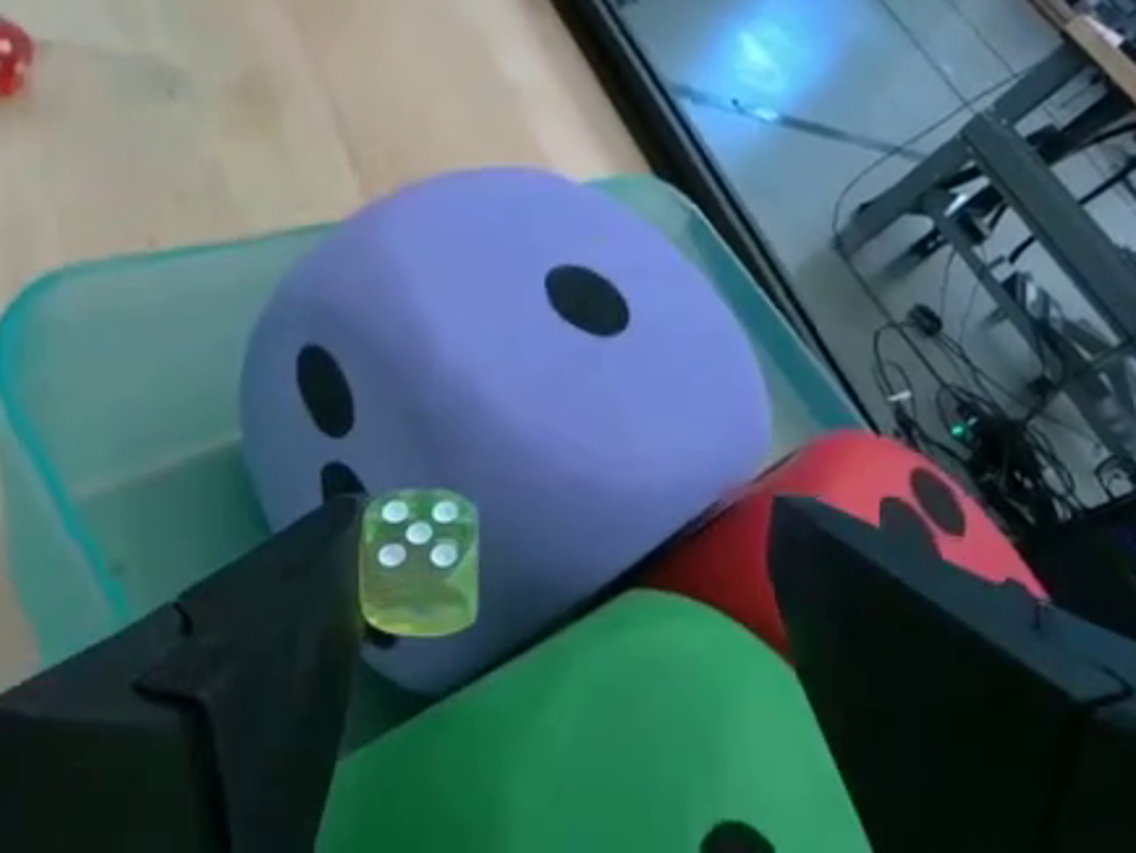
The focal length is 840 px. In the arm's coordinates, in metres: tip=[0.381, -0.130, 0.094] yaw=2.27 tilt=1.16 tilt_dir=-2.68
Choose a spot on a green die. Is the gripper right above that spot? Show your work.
Green die: pixel (558, 736)
Going straight down, the gripper lands at: (312, 756)
Offset right in the image: about 0.011 m
Offset up in the image: about -0.018 m (measured in the arm's xy plane; from this camera angle, the point appears above the landing spot)
Image right, in the arm's axes = (cos(yaw), sin(yaw)) = (cos(2.27), sin(2.27)) = (-0.644, 0.765)
Image up, in the arm's axes = (-sin(yaw), cos(yaw)) = (-0.765, -0.644)
Move = offset right * image right + offset up * image up = 0.011 * (-0.644, 0.765) + (-0.018) * (-0.765, -0.644) = (0.007, 0.020) m
New position = tip + move = (0.381, -0.130) + (0.007, 0.020) = (0.388, -0.110) m
Distance to move = sqrt(0.007^2 + 0.020^2) = 0.021 m
Lined up (within 0.02 m)? 0.021 >= 0.02, so no
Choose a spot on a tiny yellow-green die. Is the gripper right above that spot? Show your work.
Tiny yellow-green die: pixel (420, 561)
Going straight down, the gripper lands at: (312, 756)
Offset right in the image: about -0.017 m (measured in the arm's xy plane; from this camera angle, the point appears right of the landing spot)
Offset up in the image: about -0.006 m (measured in the arm's xy plane; from this camera angle, the point appears above the landing spot)
Image right, in the arm's axes = (cos(yaw), sin(yaw)) = (cos(2.27), sin(2.27)) = (-0.644, 0.765)
Image up, in the arm's axes = (-sin(yaw), cos(yaw)) = (-0.765, -0.644)
Move = offset right * image right + offset up * image up = -0.017 * (-0.644, 0.765) + (-0.006) * (-0.765, -0.644) = (0.016, -0.009) m
New position = tip + move = (0.381, -0.130) + (0.016, -0.009) = (0.397, -0.139) m
Distance to move = sqrt(0.016^2 + (-0.009)^2) = 0.018 m
Lined up (within 0.02 m)? 0.018 < 0.02, so yes
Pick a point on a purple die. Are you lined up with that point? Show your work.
Purple die: pixel (482, 383)
Going straight down, the gripper lands at: (312, 756)
Offset right in the image: about -0.008 m (measured in the arm's xy plane; from this camera angle, the point appears right of the landing spot)
Offset up in the image: about 0.030 m
Image right, in the arm's axes = (cos(yaw), sin(yaw)) = (cos(2.27), sin(2.27)) = (-0.644, 0.765)
Image up, in the arm's axes = (-sin(yaw), cos(yaw)) = (-0.765, -0.644)
Move = offset right * image right + offset up * image up = -0.008 * (-0.644, 0.765) + 0.030 * (-0.765, -0.644) = (-0.018, -0.025) m
New position = tip + move = (0.381, -0.130) + (-0.018, -0.025) = (0.363, -0.155) m
Distance to move = sqrt((-0.018)^2 + (-0.025)^2) = 0.031 m
Lined up (within 0.02 m)? 0.031 >= 0.02, so no
